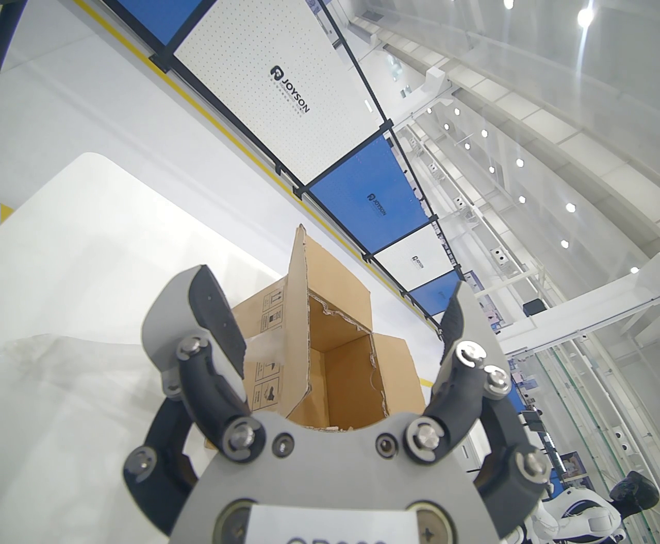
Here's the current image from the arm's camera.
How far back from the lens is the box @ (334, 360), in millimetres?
about 633 millimetres
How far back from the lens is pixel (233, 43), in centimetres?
about 167.2 centimetres
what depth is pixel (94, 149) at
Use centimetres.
about 101.6 centimetres
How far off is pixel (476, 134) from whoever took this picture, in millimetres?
about 6458 millimetres
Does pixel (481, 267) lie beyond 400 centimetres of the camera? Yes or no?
yes
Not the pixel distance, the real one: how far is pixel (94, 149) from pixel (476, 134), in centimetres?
about 797.2 centimetres
